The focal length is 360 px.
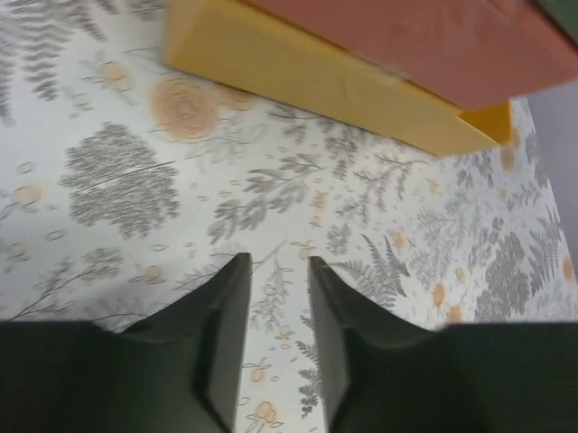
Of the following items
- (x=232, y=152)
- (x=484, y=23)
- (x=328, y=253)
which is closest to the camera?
(x=484, y=23)

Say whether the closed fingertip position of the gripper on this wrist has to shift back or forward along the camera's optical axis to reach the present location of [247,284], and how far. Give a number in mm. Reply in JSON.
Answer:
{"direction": "back", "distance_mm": 24}

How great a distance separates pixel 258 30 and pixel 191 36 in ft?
0.11

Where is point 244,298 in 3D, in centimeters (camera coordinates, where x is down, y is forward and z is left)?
(2.6, 11.8, 1.3)

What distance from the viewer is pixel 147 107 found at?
0.20 meters

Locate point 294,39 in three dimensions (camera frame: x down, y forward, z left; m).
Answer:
(-0.088, 0.172, -0.006)

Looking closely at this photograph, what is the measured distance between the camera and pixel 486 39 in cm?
15.5

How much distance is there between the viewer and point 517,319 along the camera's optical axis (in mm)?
444

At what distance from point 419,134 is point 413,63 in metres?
0.13

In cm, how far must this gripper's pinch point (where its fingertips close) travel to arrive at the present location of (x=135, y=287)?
9.2

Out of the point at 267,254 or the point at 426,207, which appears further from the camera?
the point at 426,207

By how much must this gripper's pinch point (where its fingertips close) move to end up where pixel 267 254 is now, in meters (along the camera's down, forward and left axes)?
(0.006, 0.093, 0.008)

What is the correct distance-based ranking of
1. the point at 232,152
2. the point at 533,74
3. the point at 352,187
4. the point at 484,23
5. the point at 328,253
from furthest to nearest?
the point at 352,187 → the point at 328,253 → the point at 232,152 → the point at 533,74 → the point at 484,23

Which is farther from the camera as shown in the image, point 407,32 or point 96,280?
point 96,280

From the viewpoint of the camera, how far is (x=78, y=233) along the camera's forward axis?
0.18m

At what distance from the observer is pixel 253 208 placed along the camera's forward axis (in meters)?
0.24

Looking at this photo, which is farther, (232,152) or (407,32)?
(232,152)

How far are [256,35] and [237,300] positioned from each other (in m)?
0.13

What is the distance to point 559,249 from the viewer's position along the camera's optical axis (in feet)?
1.76

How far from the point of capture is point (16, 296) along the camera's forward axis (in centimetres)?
16.4

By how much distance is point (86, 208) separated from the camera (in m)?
0.18

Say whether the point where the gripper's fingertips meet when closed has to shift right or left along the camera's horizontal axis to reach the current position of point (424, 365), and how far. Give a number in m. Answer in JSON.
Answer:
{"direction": "right", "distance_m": 0.016}

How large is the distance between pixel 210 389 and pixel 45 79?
185mm

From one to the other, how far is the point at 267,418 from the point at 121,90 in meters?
0.22

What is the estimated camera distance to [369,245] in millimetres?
300

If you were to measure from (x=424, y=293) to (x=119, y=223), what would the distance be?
276 mm

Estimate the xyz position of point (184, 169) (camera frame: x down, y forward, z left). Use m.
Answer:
(-0.031, 0.214, 0.059)
